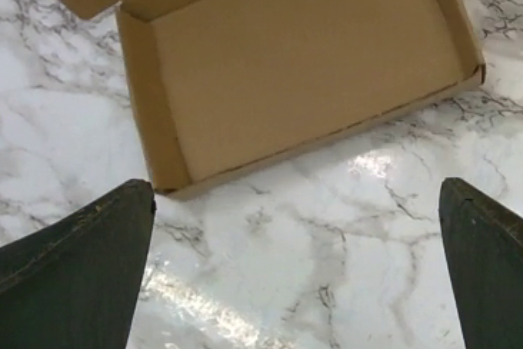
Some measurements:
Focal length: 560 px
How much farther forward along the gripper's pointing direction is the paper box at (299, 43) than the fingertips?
0.191 m.
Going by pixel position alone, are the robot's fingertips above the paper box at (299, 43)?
No.
